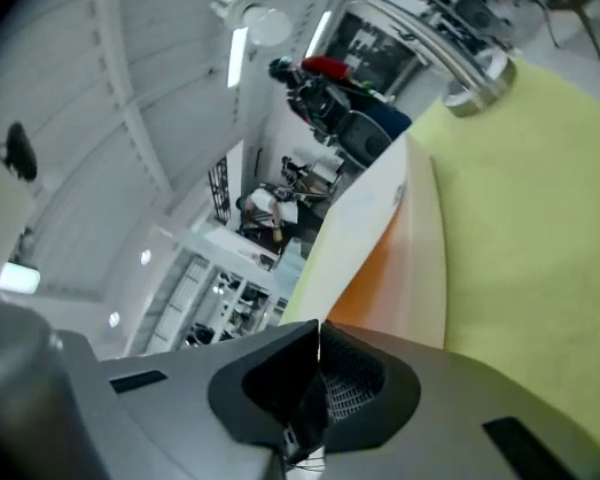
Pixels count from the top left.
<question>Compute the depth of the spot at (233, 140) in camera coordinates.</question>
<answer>Looks like 119.3 in.</answer>
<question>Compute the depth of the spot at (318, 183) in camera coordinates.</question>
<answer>Looks like 185.2 in.</answer>
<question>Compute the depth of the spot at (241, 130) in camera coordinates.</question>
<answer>Looks like 124.0 in.</answer>
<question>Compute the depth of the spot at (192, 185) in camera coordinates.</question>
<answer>Looks like 103.2 in.</answer>
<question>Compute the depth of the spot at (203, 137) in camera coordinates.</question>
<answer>Looks like 98.4 in.</answer>
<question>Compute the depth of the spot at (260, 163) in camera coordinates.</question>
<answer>Looks like 202.2 in.</answer>
